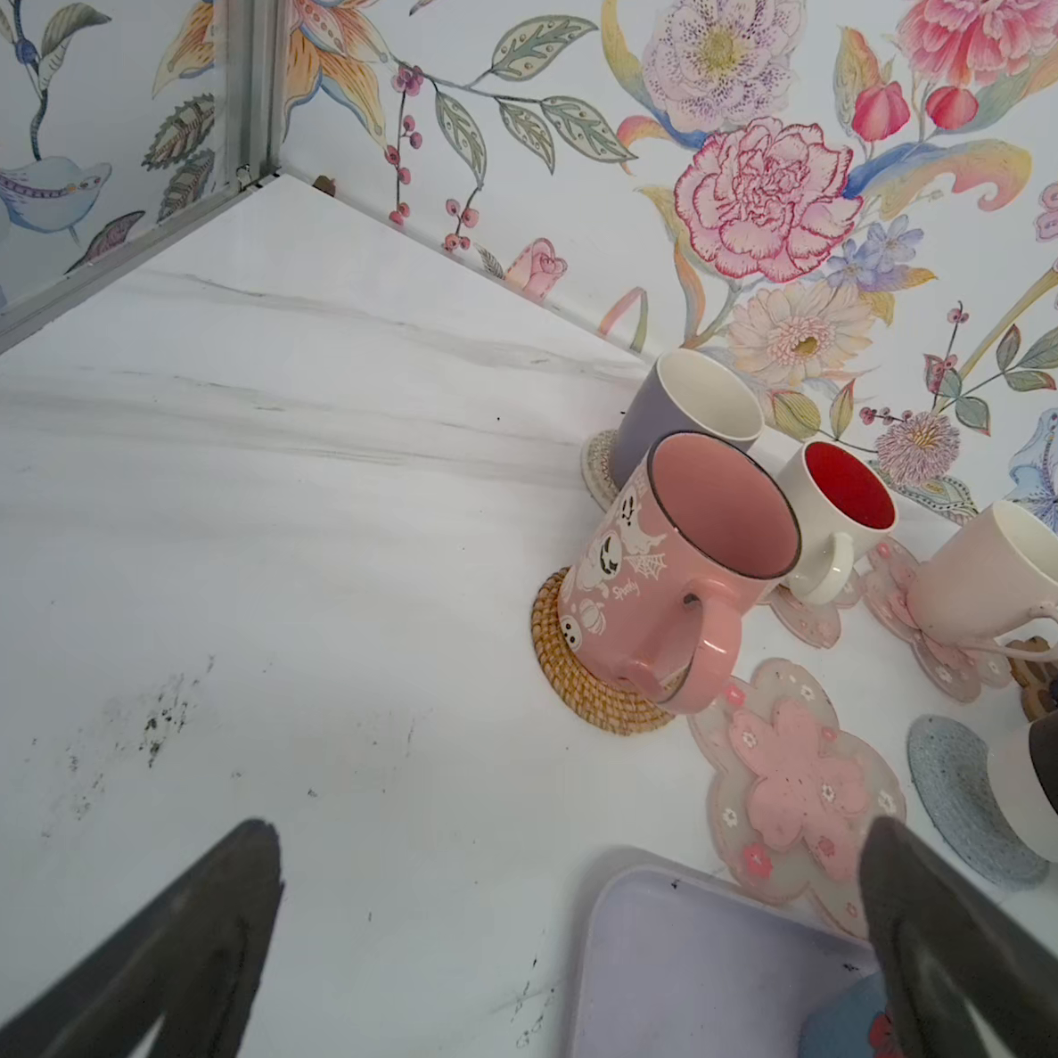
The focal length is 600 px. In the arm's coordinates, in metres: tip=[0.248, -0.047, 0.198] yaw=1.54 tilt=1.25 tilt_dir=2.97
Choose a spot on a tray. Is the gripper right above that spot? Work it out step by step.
Tray: pixel (695, 965)
Where the gripper would land: (366, 1013)
Error right in the image ≈ 0.143 m
Error up in the image ≈ 0.020 m
Image right, in the arm's axes = (cos(yaw), sin(yaw)) = (cos(1.54), sin(1.54)) = (0.031, 1.000)
Image up, in the arm's axes = (-sin(yaw), cos(yaw)) = (-1.000, 0.031)
Move = error right × image right + error up × image up = 0.143 × (0.031, 1.000) + 0.020 × (-1.000, 0.031) = (-0.016, 0.144) m
New position = tip + move = (0.248, -0.047) + (-0.016, 0.144) = (0.232, 0.097) m
Distance to move = √((-0.016)² + 0.144²) = 0.145 m
Lined up (within 0.02 m)? 0.145 ≥ 0.02, so no
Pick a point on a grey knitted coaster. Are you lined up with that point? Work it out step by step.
Grey knitted coaster: pixel (956, 801)
Where the gripper would land: (366, 1013)
Error right in the image ≈ 0.362 m
Error up in the image ≈ 0.115 m
Image right, in the arm's axes = (cos(yaw), sin(yaw)) = (cos(1.54), sin(1.54)) = (0.031, 1.000)
Image up, in the arm's axes = (-sin(yaw), cos(yaw)) = (-1.000, 0.031)
Move = error right × image right + error up × image up = 0.362 × (0.031, 1.000) + 0.115 × (-1.000, 0.031) = (-0.104, 0.366) m
New position = tip + move = (0.248, -0.047) + (-0.104, 0.366) = (0.144, 0.319) m
Distance to move = √((-0.104)² + 0.366²) = 0.380 m
Lined up (within 0.02 m)? 0.380 ≥ 0.02, so no
